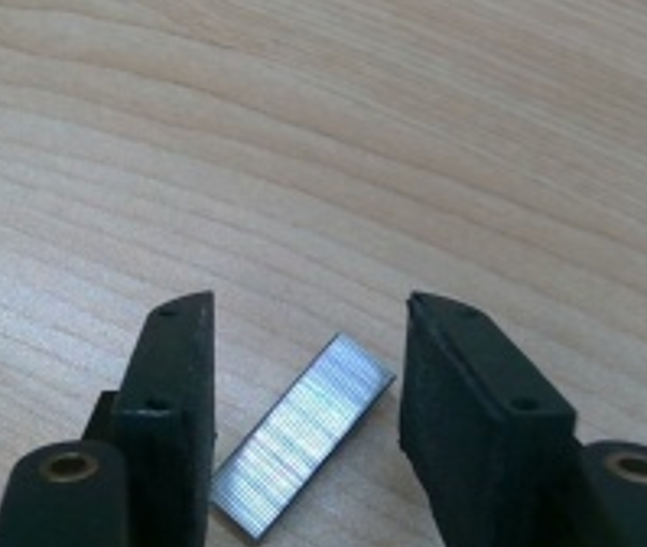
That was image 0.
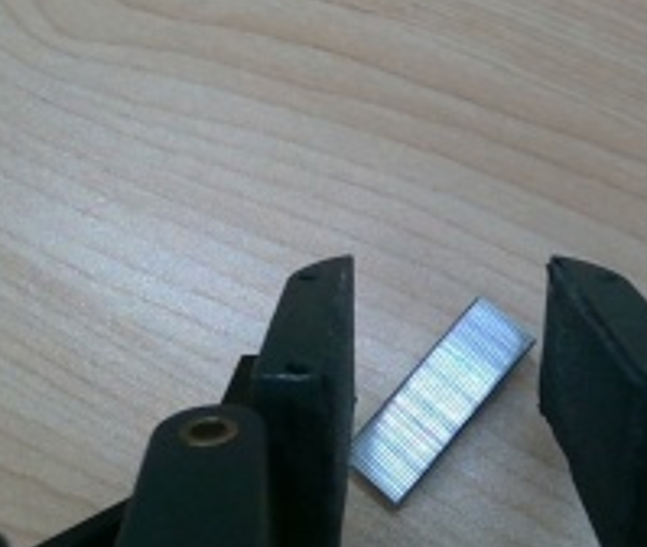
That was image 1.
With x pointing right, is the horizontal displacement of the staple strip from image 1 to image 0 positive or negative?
negative
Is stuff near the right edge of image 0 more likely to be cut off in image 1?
yes
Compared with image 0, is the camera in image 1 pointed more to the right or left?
left
